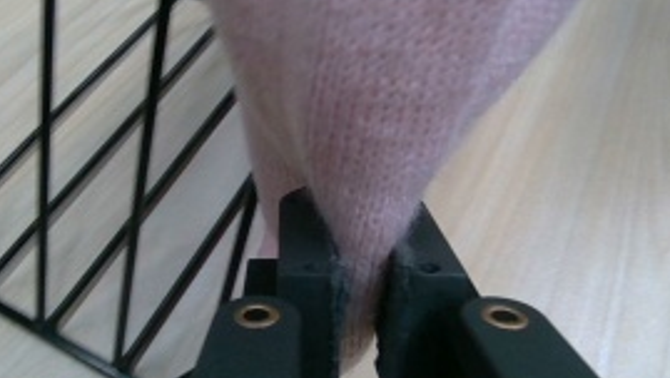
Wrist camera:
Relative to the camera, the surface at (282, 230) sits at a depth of 0.09 m.
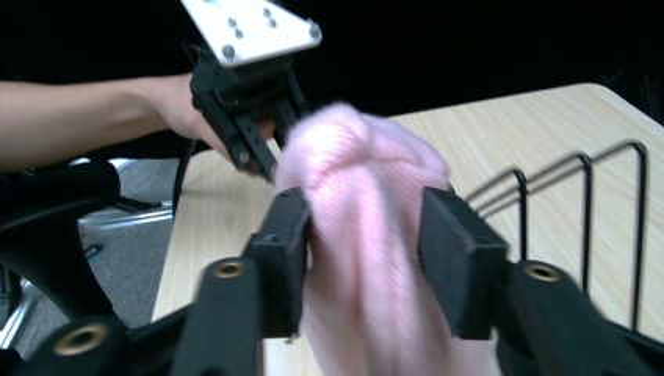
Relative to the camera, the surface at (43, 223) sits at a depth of 0.37 m.
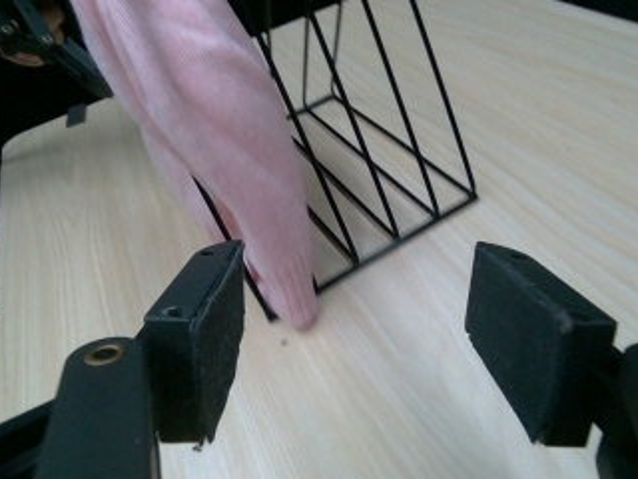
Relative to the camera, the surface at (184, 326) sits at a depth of 0.07 m.
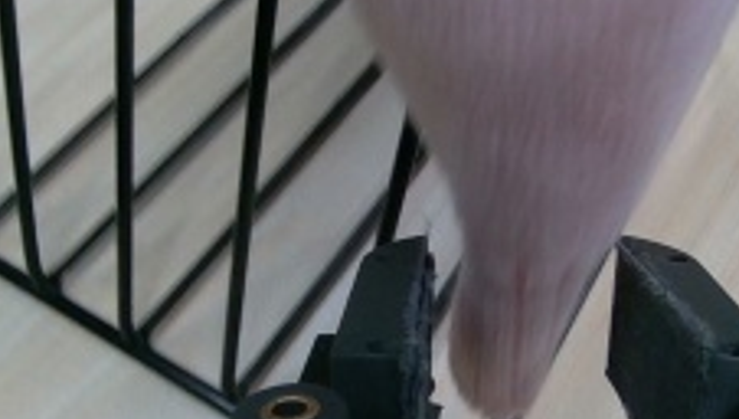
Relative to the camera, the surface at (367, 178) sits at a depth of 0.22 m.
